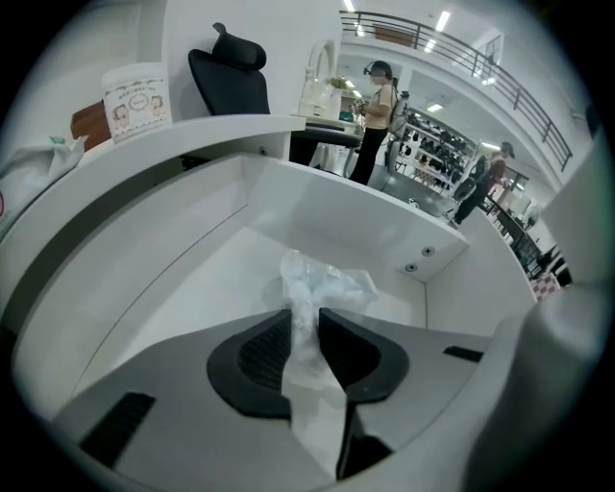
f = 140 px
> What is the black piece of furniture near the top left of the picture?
It is a black office chair with a headrest.
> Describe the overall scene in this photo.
A gripper is seen up close in a bright, mostly white indoor space with other furniture and a railed upper level. Two people wearing headgear are standing in the background.
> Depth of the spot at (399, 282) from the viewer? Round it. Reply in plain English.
From the lens, the spot at (399, 282) is about 16 cm away.
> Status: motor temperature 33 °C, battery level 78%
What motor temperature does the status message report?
33 °C
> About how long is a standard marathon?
About 42.2 kilometres
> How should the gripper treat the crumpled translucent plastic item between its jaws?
Hold it gently but securely, since thin plastic can slip or tear.
